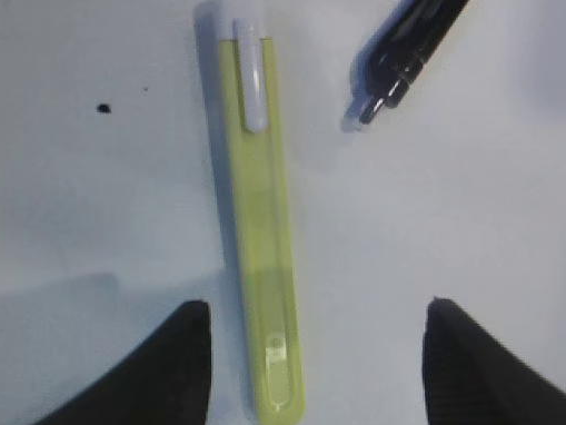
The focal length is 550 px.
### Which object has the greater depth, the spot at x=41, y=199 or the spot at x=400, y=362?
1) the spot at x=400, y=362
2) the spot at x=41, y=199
1)

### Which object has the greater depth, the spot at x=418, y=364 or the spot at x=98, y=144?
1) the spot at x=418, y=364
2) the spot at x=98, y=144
1)

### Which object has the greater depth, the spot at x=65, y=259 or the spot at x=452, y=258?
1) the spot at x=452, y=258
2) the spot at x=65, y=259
1)

